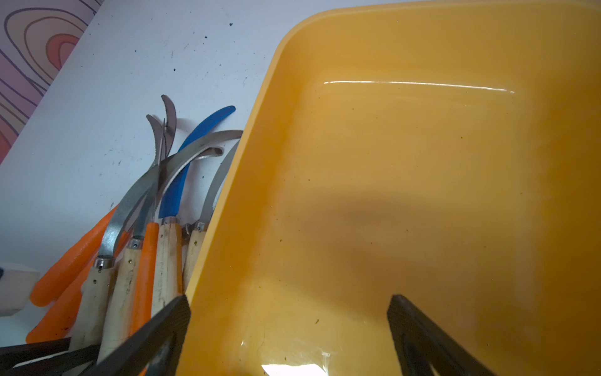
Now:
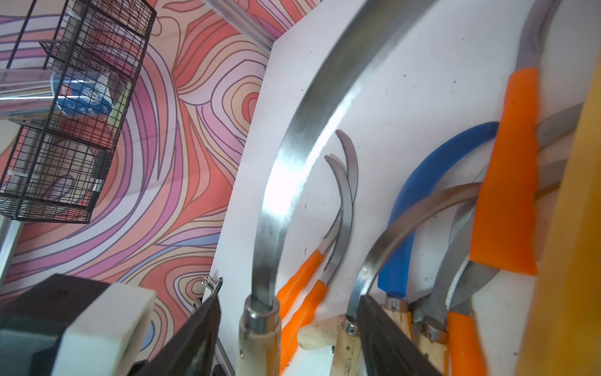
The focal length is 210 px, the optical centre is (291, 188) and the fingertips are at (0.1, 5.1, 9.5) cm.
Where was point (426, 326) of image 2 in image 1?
[198, 223]
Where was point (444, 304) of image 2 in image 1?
[211, 207]
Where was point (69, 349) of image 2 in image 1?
out of view
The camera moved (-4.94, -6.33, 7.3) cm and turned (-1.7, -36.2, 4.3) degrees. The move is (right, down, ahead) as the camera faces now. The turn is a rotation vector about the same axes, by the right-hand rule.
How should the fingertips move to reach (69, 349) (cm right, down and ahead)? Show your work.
In image 1: out of view, so can't triangulate
Depth ≈ 8.0 cm
Right of the camera ≈ -8.5 cm
Down from the camera ≈ 5.8 cm
Offset = (right, down, depth) - fingertips = (-8.5, 5.8, 8.0) - (0.1, 5.1, 9.5) = (-8.6, 0.7, -1.5) cm
Between the fingers? no
